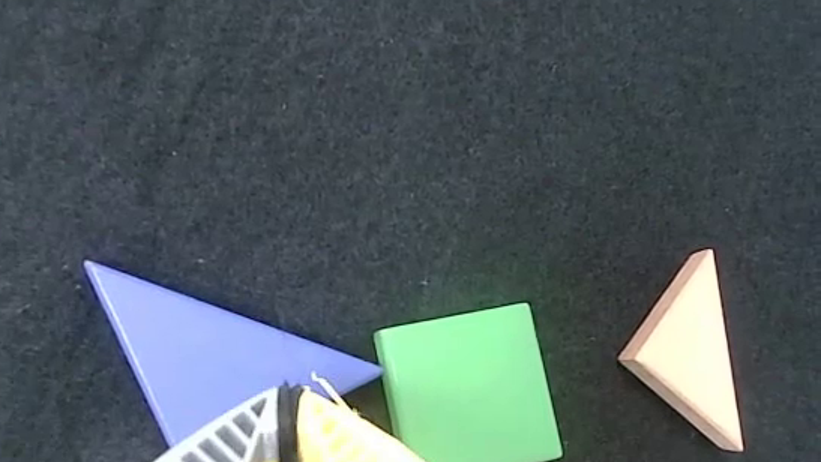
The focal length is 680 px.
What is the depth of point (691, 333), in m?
0.160
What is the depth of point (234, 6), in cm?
15.9
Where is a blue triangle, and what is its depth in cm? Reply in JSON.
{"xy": [198, 351], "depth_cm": 14.0}
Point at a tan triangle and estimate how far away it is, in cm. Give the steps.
Location: (689, 351)
Edge pixels: (624, 365), (728, 349)
Size in pixels = √((728 - 624)² + (365 - 349)²) = 105 px
Physical size ≈ 2.5 cm
Distance = focal length · physical size / size in pixels = 680 · 2.5 / 105 = 16.2 cm
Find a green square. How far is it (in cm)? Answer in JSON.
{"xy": [469, 389], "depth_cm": 14.7}
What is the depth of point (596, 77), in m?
0.173
